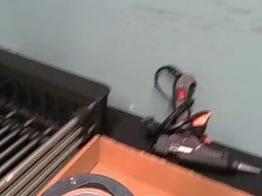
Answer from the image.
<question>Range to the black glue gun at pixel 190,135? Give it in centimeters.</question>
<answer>41.5 centimeters</answer>
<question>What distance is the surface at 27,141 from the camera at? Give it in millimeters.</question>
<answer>429 millimeters</answer>
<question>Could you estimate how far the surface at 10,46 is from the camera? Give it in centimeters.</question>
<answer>57.0 centimeters</answer>
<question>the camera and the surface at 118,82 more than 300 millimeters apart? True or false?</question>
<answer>True</answer>
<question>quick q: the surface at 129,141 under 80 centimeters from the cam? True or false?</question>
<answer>True</answer>
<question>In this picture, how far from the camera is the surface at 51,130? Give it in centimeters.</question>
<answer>44.1 centimeters</answer>
